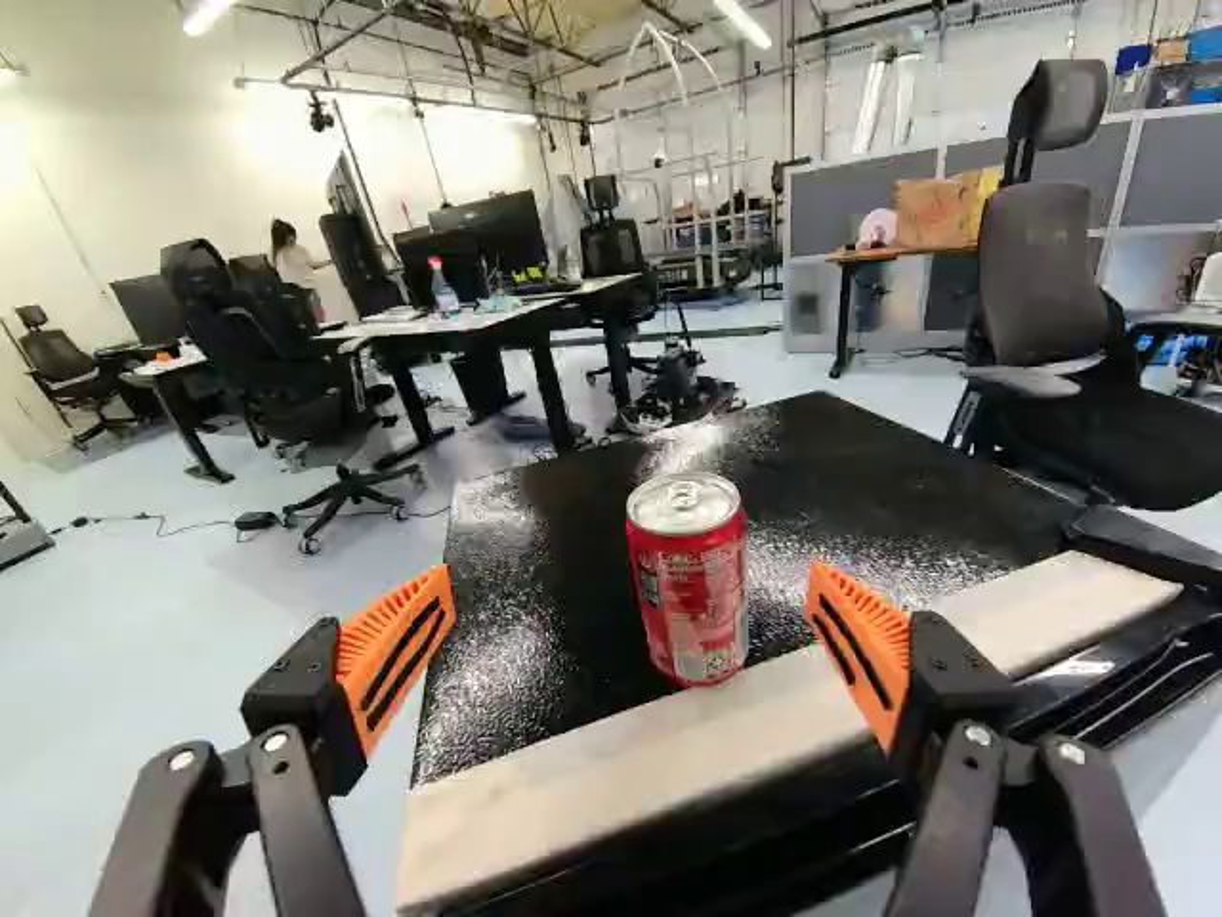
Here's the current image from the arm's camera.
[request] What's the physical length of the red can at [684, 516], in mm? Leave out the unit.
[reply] 109
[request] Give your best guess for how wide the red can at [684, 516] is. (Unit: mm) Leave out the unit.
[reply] 51
